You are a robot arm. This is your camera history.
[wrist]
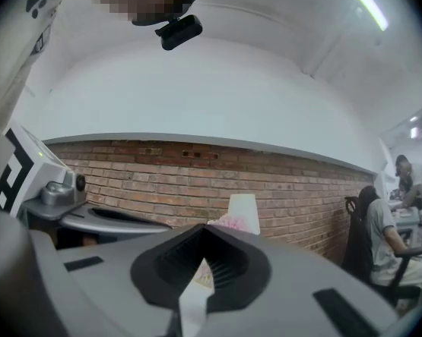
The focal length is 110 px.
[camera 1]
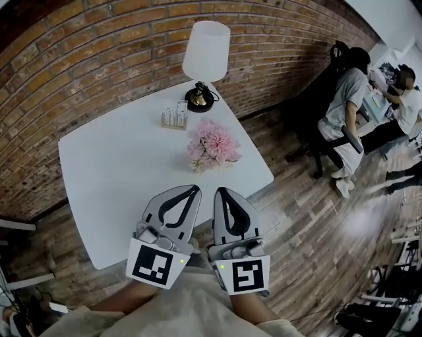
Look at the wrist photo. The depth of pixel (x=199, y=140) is 62.8 cm.
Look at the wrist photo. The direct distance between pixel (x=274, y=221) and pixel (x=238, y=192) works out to 30.7 cm.
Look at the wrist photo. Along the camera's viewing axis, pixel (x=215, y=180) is 66.3 cm out.
